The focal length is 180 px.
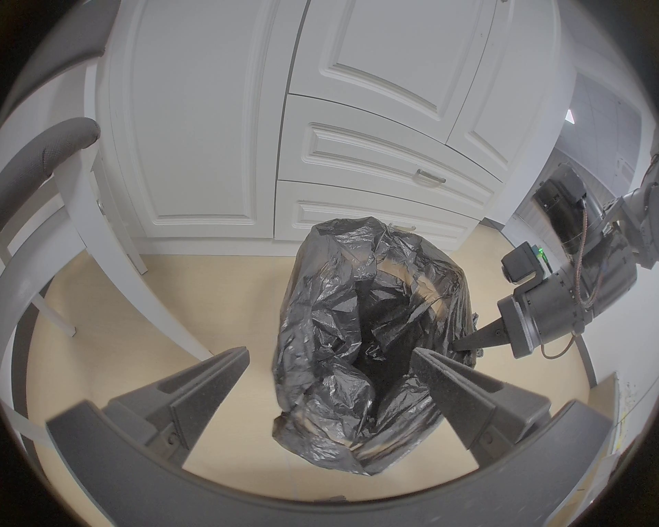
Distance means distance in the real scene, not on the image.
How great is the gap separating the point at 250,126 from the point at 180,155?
0.168 meters

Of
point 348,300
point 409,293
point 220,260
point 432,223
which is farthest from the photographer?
point 432,223

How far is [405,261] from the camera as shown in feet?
0.868

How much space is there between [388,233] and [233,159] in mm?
346

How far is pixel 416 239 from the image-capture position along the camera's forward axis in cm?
27.2

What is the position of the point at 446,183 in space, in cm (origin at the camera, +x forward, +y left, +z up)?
(44.9, -35.3, 24.5)

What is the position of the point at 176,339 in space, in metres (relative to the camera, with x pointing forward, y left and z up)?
(0.204, 0.232, -0.115)

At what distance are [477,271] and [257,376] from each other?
1138 millimetres

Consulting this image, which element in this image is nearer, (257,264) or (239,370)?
(239,370)

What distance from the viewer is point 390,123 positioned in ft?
1.027

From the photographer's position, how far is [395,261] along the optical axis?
0.266 metres

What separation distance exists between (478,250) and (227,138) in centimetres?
146.8

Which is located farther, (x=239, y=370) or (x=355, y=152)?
(x=355, y=152)

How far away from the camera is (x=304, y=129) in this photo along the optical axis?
0.303 metres

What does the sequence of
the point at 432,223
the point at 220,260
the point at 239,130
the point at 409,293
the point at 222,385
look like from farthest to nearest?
1. the point at 432,223
2. the point at 220,260
3. the point at 239,130
4. the point at 409,293
5. the point at 222,385

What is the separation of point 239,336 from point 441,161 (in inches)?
27.03

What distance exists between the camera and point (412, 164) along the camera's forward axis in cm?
39.6

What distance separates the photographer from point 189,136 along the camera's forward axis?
252 mm

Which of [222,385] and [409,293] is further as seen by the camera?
[409,293]

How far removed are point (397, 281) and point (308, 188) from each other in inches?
11.79

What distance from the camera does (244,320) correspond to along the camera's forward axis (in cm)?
40.6

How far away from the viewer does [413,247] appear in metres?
0.270

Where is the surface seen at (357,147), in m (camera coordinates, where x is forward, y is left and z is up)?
(0.350, -0.063, 0.258)
